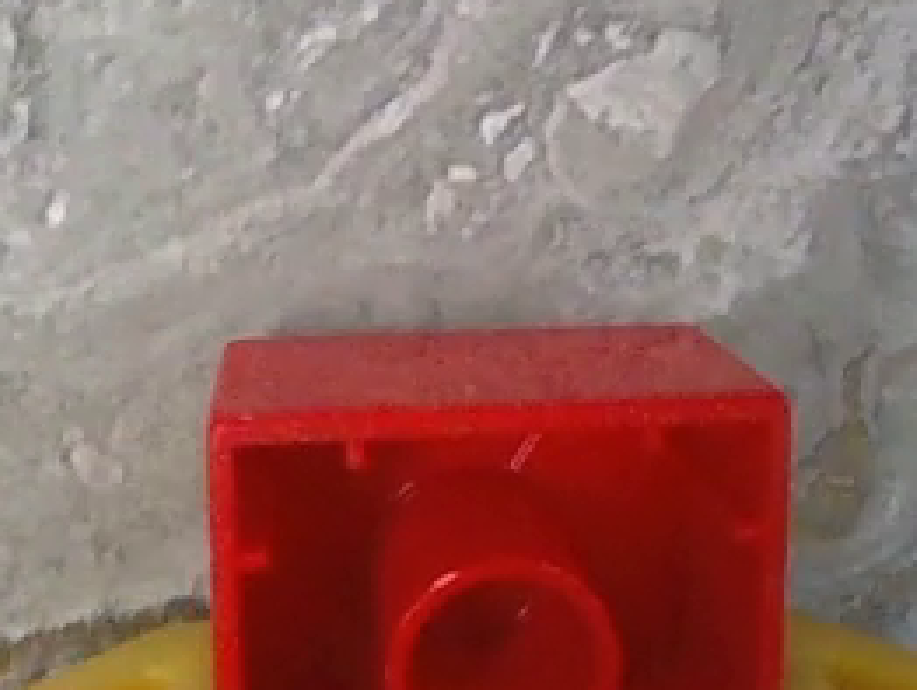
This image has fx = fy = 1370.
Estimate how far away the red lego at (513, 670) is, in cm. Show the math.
Physical size ≈ 3.1 cm
Endpoints: (218, 670), (782, 670)
Apparent size = 782 − 218 = 564 px
Depth = focal length × physical size ÷ apparent size = 1370 × 3.1 ÷ 564 = 7.5 cm
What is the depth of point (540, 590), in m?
0.080
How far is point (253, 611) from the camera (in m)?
0.077
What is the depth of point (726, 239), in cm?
10.0
